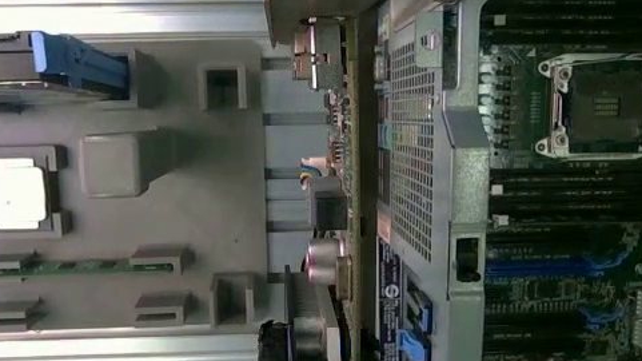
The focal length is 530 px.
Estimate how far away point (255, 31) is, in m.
0.376
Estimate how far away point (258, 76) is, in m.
0.376
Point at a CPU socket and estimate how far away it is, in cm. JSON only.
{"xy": [607, 98], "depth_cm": 37.1}
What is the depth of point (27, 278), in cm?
38.2
